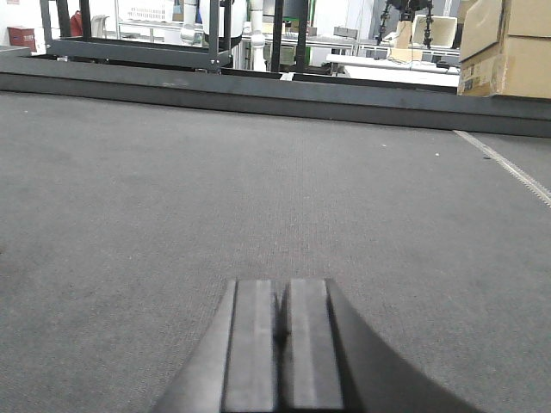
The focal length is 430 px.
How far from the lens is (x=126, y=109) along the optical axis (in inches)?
36.79

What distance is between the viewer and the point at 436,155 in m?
0.774

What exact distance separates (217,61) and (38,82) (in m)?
0.804

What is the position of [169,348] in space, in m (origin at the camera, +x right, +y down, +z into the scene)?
(-0.073, 0.108, 0.295)

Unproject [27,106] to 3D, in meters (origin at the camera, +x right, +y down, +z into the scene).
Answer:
(-0.516, -0.180, 0.894)

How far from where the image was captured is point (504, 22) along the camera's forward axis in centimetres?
86.6

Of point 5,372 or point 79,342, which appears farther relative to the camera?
point 79,342

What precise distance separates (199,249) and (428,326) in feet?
0.711

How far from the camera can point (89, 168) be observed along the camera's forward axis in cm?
60.2

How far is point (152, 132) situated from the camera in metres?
0.791

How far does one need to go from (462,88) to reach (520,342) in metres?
0.941

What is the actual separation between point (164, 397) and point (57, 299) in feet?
0.998

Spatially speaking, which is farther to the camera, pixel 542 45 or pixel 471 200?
pixel 542 45

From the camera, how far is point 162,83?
3.207ft

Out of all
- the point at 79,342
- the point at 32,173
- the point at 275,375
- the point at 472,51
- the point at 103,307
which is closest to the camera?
the point at 275,375

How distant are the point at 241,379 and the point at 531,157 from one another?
869 millimetres

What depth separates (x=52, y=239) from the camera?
1.377 ft

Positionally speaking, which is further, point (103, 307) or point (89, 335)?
point (103, 307)

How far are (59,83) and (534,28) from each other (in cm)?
102.6

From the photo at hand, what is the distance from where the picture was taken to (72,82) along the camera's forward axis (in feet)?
3.267

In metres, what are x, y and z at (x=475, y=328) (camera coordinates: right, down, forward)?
(0.158, 0.108, 0.338)

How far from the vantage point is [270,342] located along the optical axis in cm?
8.9

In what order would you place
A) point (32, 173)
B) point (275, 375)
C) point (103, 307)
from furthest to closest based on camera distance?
point (32, 173) > point (103, 307) > point (275, 375)
